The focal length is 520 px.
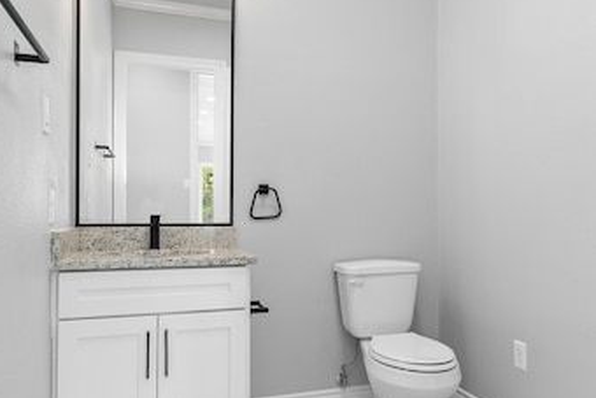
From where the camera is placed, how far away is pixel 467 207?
8.07 ft

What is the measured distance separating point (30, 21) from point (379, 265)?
5.37 ft

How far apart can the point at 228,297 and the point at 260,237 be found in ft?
1.82

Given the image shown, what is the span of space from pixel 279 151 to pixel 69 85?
0.91 m

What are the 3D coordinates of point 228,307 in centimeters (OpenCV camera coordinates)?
(-25, 41, 194)

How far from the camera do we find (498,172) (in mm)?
2239

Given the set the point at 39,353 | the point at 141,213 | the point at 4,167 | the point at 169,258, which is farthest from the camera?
the point at 141,213

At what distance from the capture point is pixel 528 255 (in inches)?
80.5

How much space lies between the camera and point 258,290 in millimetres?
2456

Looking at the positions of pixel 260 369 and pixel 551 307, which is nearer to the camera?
pixel 551 307

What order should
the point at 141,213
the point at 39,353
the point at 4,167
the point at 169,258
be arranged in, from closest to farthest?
the point at 4,167 < the point at 39,353 < the point at 169,258 < the point at 141,213

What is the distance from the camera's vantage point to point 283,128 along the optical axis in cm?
250

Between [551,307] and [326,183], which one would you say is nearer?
[551,307]

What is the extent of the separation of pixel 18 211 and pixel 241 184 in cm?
118

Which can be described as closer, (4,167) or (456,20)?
(4,167)

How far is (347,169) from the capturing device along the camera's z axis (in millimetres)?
2592

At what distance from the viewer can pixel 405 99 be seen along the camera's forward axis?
2.68 m

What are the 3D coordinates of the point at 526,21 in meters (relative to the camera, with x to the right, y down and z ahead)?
(0.94, -0.72, 2.09)

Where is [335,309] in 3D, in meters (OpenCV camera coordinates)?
(0.19, 0.55, 2.54)

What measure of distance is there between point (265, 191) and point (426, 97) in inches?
39.6

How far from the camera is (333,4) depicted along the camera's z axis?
2.60 meters

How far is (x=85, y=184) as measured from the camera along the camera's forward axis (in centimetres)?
226

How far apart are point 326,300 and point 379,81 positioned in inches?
44.9
